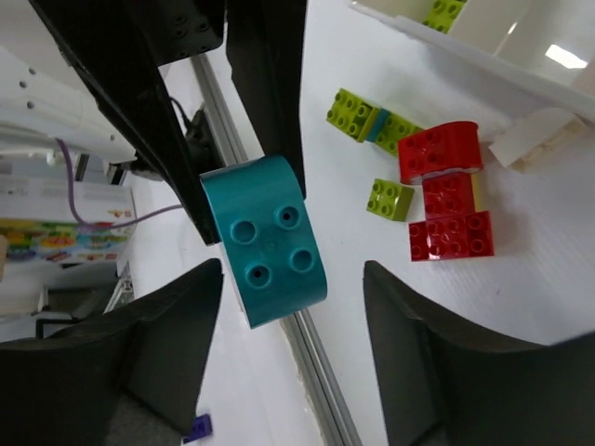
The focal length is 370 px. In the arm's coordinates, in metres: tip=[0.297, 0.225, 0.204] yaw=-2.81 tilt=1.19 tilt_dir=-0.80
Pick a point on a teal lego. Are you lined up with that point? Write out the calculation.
Teal lego: at (265, 240)
Going straight down, the gripper lands at: (482, 266)
Gap right in the picture ≈ 0.013 m, ignoring height (the point only appears left of the landing spot because of the viewpoint)
Gap up in the picture ≈ 0.009 m
Picture right, in the arm's axes = (cos(yaw), sin(yaw)) = (cos(-2.81), sin(-2.81)) = (-0.946, -0.326)
Picture up, in the arm's axes = (-sin(yaw), cos(yaw)) = (0.326, -0.946)
Move = gap right × picture right + gap up × picture up = 0.013 × (-0.946, -0.326) + 0.009 × (0.326, -0.946) = (-0.009, -0.013) m
Goal = tip + move = (0.297, 0.225) + (-0.009, -0.013) = (0.288, 0.212) m
Distance to move = √((-0.009)² + (-0.013)²) = 0.016 m
Lined up (within 0.02 m)? 0.016 < 0.02, so yes
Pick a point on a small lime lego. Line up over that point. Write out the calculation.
Small lime lego: at (390, 197)
Going straight down, the gripper lands at: (482, 266)
Gap right in the picture ≈ -0.067 m
Gap up in the picture ≈ 0.060 m
Picture right, in the arm's axes = (cos(yaw), sin(yaw)) = (cos(-2.81), sin(-2.81)) = (-0.946, -0.326)
Picture up, in the arm's axes = (-sin(yaw), cos(yaw)) = (0.326, -0.946)
Move = gap right × picture right + gap up × picture up = -0.067 × (-0.946, -0.326) + 0.060 × (0.326, -0.946) = (0.083, -0.035) m
Goal = tip + move = (0.297, 0.225) + (0.083, -0.035) = (0.380, 0.190) m
Distance to move = √(0.083² + (-0.035)²) = 0.090 m
Lined up before moving (within 0.02 m)? 0.090 ≥ 0.02, so no
